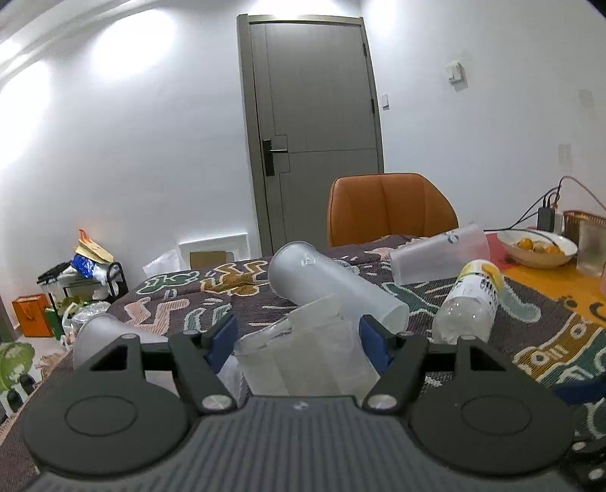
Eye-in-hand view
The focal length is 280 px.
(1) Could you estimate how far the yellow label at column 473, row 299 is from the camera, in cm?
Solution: About 22.4 cm.
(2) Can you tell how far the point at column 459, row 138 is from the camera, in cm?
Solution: About 101.0 cm.
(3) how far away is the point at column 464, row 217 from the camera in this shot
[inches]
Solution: About 43.4 in.
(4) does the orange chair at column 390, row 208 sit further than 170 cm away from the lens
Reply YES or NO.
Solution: NO.
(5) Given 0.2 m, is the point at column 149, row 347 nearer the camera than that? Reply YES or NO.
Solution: YES.
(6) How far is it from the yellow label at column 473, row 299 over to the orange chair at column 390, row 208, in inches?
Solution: About 27.7 in.
